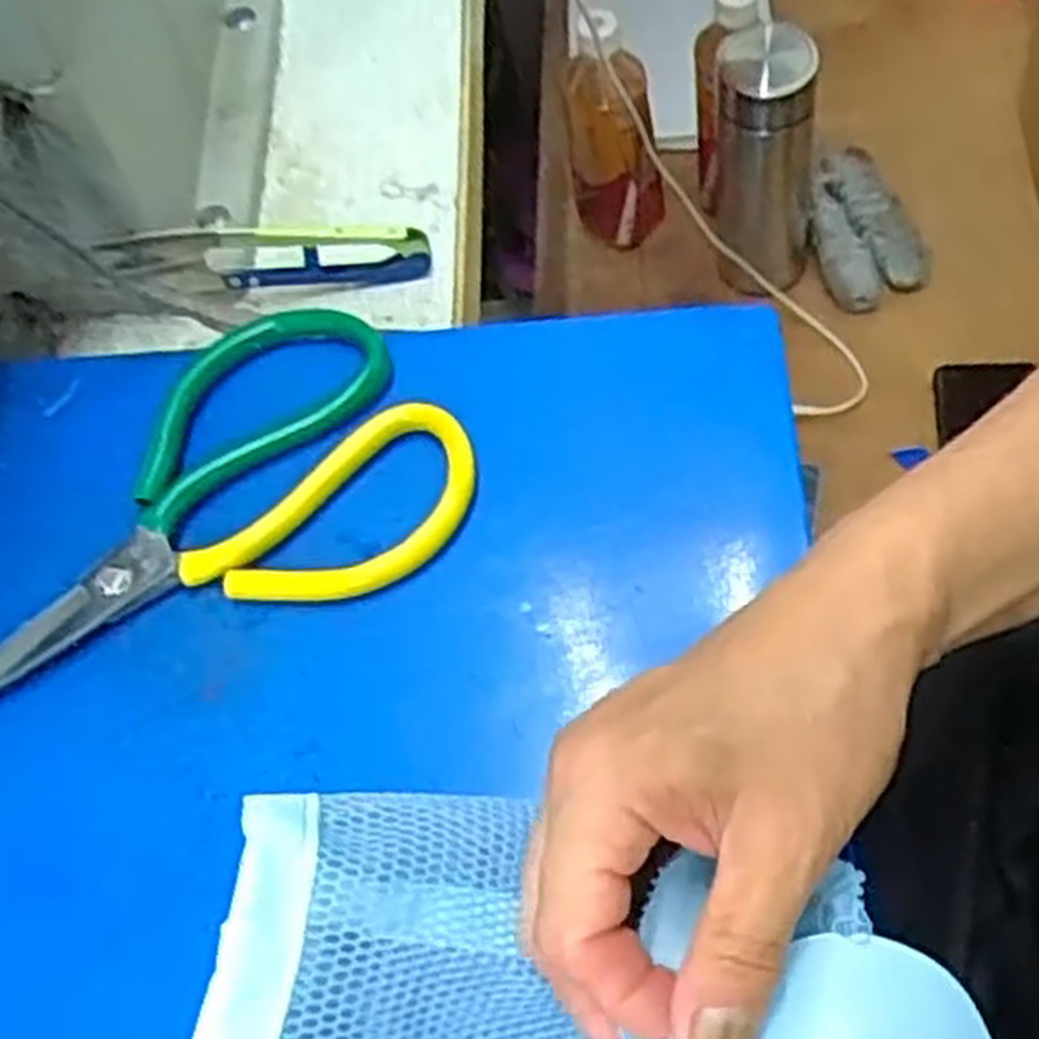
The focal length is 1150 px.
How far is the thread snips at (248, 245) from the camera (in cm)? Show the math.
Endpoints: (103, 258), (433, 258)
Real size ≈ 12.6 cm
Apparent size = 433 - 103 = 330 px
Depth = focal length * real size / apparent size = 1150 * 12.6 / 330 = 43.9 cm
